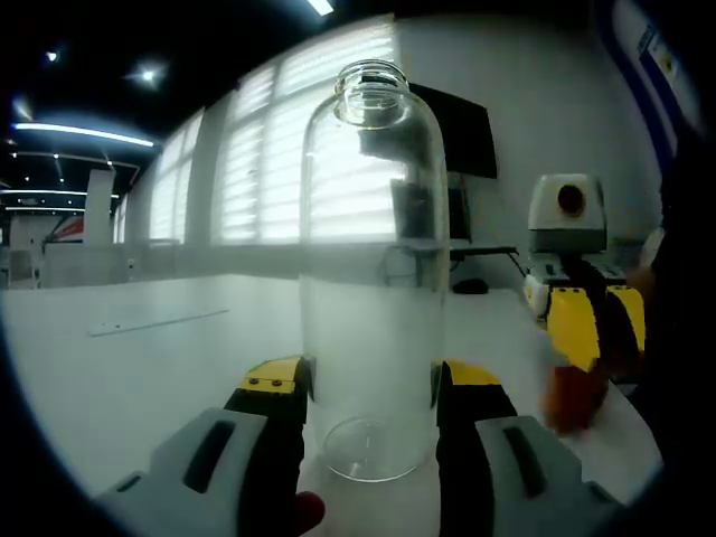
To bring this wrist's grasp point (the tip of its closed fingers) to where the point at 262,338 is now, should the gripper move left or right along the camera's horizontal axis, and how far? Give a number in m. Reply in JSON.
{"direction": "left", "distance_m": 0.135}

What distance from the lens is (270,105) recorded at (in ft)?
5.230

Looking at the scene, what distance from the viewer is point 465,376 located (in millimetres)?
87

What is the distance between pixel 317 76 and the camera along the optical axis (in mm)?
1431

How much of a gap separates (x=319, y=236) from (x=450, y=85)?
1.463 metres

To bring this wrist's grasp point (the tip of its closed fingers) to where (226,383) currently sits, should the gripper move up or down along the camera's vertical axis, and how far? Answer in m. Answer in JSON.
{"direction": "down", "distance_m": 0.056}

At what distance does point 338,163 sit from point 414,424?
0.112m

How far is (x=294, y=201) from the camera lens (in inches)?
57.84

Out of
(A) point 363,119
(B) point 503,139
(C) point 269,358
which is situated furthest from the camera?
(B) point 503,139

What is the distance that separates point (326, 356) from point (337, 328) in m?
0.013

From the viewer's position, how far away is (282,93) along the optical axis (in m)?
1.551

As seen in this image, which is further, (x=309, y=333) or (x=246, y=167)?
(x=246, y=167)

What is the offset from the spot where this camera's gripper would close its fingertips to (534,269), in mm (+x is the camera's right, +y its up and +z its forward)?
(132, 46, 23)

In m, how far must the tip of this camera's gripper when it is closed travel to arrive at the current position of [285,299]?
0.454

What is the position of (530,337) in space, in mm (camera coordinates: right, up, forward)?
(222, -99, 249)

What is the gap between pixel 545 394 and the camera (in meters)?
0.124

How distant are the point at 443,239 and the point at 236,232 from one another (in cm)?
187.8

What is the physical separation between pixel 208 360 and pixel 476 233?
3.549ft

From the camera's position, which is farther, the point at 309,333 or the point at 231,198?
the point at 231,198

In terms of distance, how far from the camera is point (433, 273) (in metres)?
0.085

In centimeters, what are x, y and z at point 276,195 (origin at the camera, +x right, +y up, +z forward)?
(-61.8, 47.6, 151.6)

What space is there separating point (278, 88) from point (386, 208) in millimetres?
2284

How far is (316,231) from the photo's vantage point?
0.084m

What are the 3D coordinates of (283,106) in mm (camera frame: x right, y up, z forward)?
(-672, 1284, 1539)

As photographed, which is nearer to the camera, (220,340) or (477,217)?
(220,340)

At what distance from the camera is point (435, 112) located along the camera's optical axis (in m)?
0.805

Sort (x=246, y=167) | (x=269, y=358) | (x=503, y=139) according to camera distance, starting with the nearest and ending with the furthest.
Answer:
(x=269, y=358)
(x=503, y=139)
(x=246, y=167)
